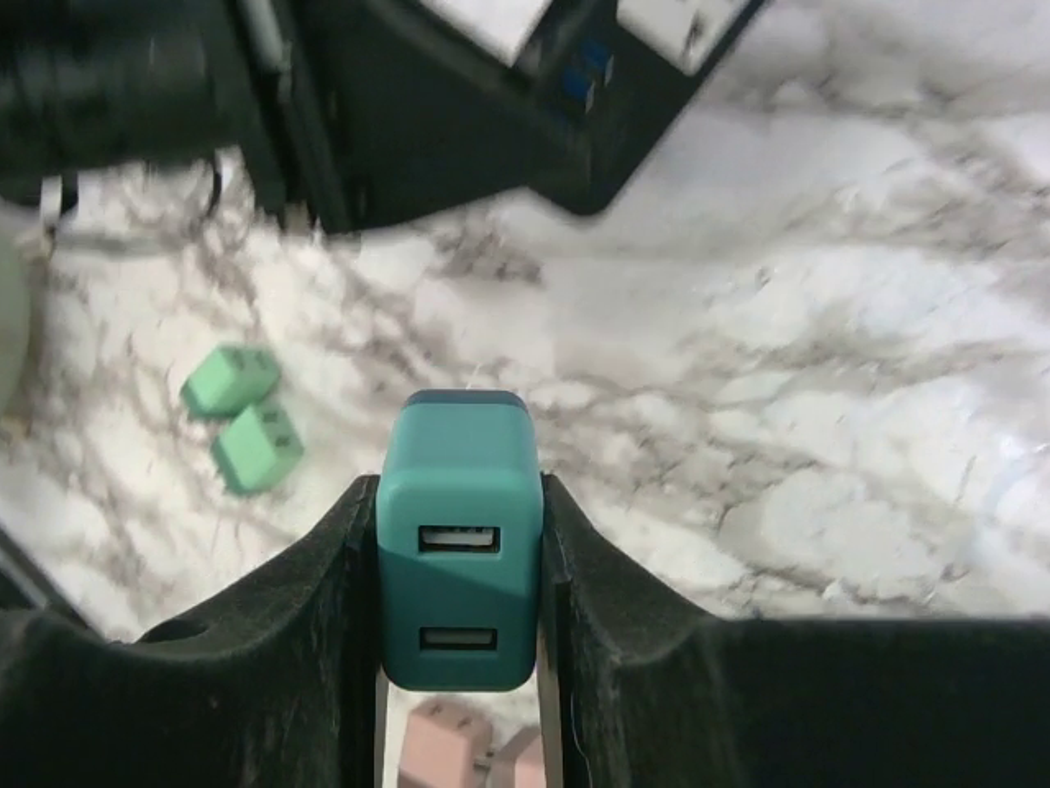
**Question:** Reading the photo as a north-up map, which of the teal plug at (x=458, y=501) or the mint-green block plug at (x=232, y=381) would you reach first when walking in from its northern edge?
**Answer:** The mint-green block plug

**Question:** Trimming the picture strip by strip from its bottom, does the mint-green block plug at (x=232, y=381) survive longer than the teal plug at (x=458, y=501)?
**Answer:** Yes

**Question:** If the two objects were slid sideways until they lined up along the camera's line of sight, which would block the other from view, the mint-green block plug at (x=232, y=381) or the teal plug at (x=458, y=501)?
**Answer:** The teal plug

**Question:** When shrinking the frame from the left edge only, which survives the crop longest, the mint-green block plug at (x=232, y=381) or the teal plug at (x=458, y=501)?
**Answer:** The teal plug

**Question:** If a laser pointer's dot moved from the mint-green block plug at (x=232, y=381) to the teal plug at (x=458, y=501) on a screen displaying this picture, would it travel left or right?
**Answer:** Right

